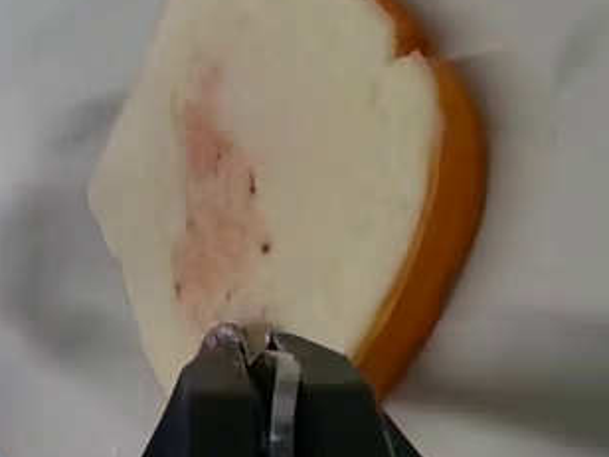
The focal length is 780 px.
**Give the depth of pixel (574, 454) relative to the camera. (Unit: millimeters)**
122

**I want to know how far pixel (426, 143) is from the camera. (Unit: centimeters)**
14.0

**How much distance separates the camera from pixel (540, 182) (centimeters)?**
13.4

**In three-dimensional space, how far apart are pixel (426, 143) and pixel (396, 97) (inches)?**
0.5

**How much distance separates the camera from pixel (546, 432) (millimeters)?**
126

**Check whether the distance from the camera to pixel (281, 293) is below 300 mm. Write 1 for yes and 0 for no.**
1

